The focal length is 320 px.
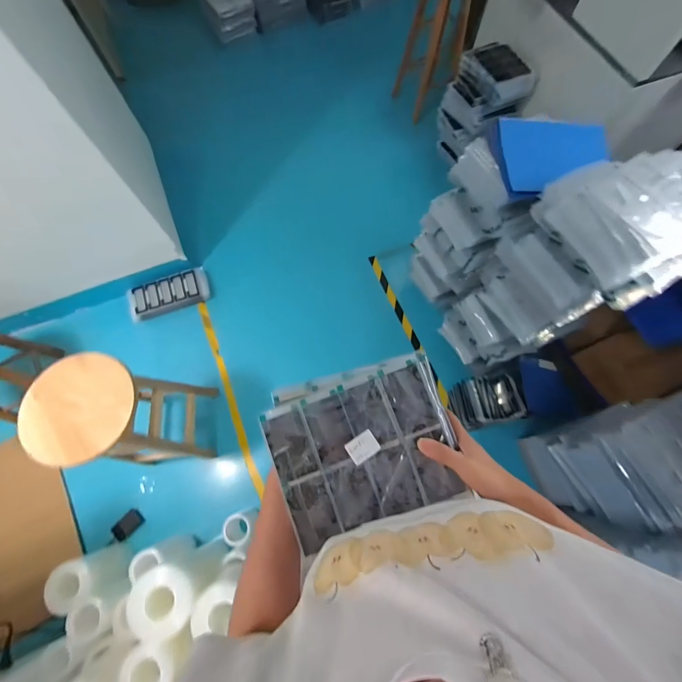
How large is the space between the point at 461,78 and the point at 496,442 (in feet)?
5.483

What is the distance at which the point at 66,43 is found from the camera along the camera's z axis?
49.38 inches

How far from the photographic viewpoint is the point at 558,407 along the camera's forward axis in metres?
1.371

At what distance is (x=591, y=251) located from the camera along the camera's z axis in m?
0.662

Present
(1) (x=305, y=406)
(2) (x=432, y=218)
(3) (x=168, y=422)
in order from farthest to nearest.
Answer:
1. (3) (x=168, y=422)
2. (2) (x=432, y=218)
3. (1) (x=305, y=406)

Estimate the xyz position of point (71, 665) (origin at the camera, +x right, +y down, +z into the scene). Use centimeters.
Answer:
(-79.7, 95.8, 95.1)

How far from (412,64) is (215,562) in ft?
8.526

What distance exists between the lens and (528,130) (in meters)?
0.870

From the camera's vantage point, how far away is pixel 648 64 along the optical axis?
117.7 centimetres

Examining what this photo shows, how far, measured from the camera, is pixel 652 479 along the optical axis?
787mm

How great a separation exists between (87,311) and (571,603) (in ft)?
6.241

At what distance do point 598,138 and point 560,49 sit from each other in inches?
30.25

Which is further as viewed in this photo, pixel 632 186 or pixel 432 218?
pixel 432 218

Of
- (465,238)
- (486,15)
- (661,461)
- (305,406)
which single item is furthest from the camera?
(486,15)

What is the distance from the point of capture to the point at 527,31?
1423 millimetres

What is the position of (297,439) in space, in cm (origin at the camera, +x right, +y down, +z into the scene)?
(-5.8, 13.1, 42.8)

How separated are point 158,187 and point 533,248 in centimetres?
170.2

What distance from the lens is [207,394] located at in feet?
4.673

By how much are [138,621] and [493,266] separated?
158.3 centimetres

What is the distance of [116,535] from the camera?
1277 millimetres

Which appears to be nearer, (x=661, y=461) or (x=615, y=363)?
(x=661, y=461)

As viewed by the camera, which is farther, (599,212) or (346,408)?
(599,212)

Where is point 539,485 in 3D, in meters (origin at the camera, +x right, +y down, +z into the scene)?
(0.772, 0.560, 1.253)
